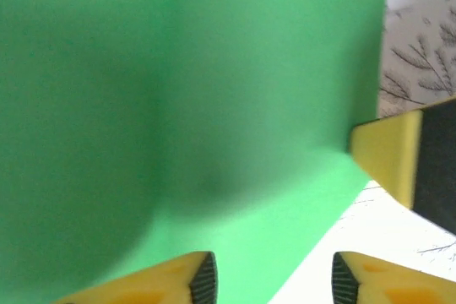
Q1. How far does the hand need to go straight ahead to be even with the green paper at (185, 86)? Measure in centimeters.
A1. Close to 4.7 cm.

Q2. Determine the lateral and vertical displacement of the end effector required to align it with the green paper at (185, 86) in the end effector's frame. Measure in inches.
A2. It's 1.3 in to the left and 1.5 in up in the gripper's frame.

